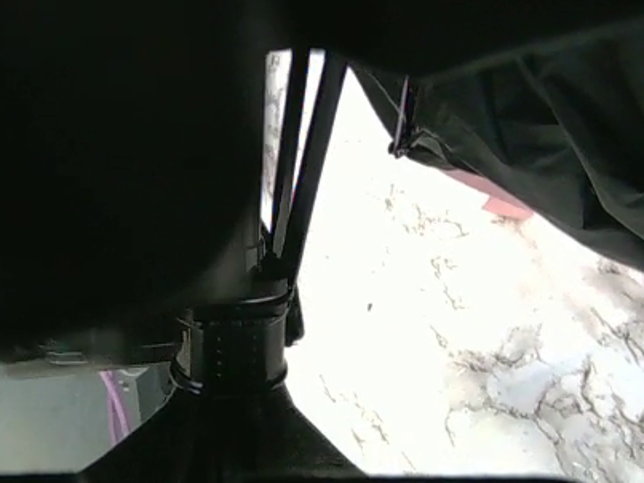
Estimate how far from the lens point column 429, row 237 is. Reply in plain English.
Looks like 19.3 in.

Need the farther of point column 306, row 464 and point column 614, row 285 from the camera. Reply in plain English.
Looks like point column 614, row 285.

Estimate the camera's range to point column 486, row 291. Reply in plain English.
Around 17.5 in.

